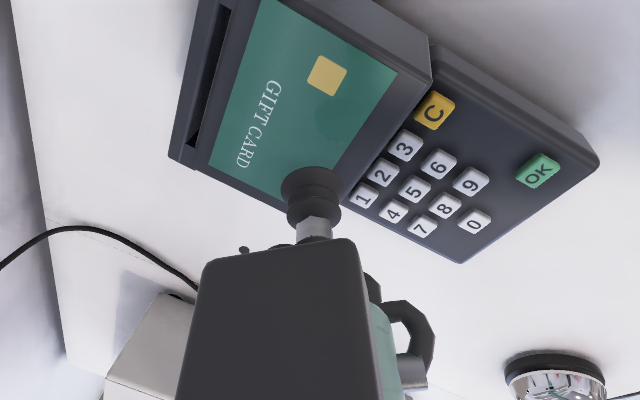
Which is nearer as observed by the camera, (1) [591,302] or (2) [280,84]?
(2) [280,84]

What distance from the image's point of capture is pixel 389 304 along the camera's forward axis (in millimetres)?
95

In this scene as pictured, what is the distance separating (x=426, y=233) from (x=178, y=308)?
0.299 metres

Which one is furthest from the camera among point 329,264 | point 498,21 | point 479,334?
point 479,334

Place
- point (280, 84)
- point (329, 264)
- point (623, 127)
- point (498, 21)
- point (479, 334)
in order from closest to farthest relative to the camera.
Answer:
point (329, 264), point (280, 84), point (498, 21), point (623, 127), point (479, 334)

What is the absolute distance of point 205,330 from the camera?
5.9 centimetres

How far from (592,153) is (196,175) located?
0.247 meters

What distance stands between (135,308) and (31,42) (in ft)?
1.094

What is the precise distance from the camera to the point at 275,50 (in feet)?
0.428

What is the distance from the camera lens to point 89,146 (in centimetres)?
27.0

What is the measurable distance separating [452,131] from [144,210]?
10.43 inches

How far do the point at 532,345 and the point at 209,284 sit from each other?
1.198 ft

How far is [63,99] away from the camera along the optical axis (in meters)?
0.244

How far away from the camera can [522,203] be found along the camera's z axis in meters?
0.185

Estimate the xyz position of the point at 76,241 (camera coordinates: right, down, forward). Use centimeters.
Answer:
(-25.6, 4.4, 36.6)

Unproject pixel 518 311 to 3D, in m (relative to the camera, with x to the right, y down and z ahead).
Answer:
(0.171, 0.096, 0.300)

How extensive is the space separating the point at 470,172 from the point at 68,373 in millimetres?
947

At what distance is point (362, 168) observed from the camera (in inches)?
6.29

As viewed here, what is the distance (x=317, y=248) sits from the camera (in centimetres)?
6.6

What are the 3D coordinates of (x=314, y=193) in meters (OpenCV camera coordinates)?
(-0.002, -0.002, 0.123)

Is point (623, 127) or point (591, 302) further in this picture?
point (591, 302)

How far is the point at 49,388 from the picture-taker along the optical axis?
68.6 cm

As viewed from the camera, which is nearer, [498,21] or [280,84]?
[280,84]
